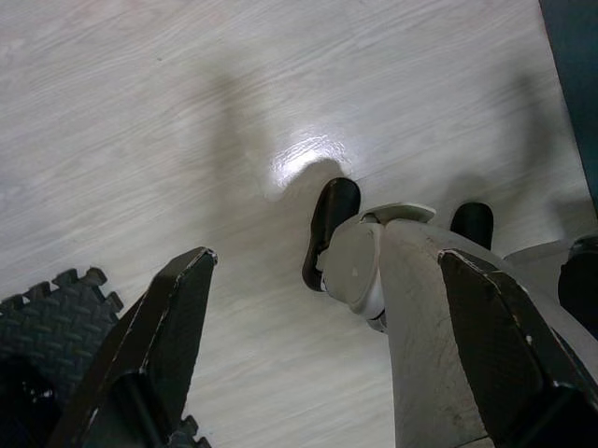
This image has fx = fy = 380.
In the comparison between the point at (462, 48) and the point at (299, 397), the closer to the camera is the point at (462, 48).
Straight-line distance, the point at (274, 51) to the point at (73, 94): 31.9 cm.
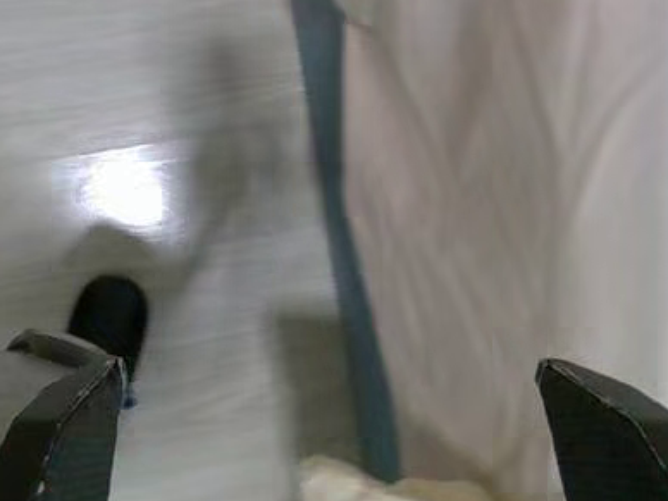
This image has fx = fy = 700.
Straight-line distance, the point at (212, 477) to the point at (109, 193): 30.0 cm.
